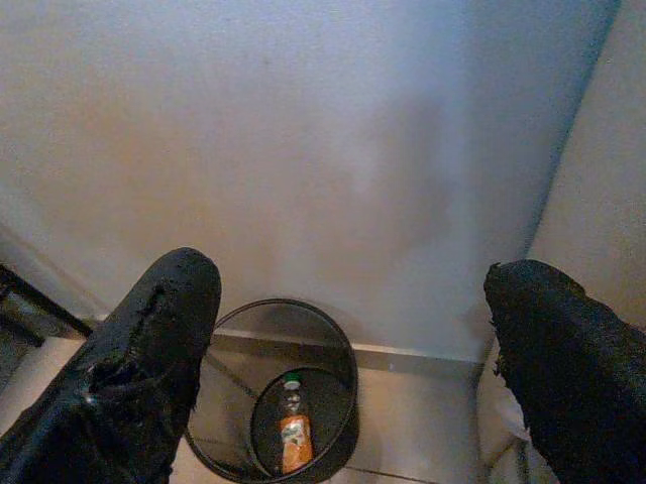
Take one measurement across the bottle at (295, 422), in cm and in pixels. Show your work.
Physical size ~ 5.5 cm
Edge pixels: (279, 423), (309, 422)
Apparent size = sqrt((309 - 279)**2 + (423 - 422)**2) = 30 px
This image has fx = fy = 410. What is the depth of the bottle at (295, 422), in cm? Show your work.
Distance from the camera = focal length * physical size / apparent size = 410 * 5.5 / 30 = 75.2 cm
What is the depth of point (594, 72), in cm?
28.4
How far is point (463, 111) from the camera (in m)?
0.328
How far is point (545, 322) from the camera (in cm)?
7.8
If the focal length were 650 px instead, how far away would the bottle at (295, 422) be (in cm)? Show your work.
Distance from the camera = focal length * physical size / apparent size = 650 * 5.5 / 30 = 119.2 cm
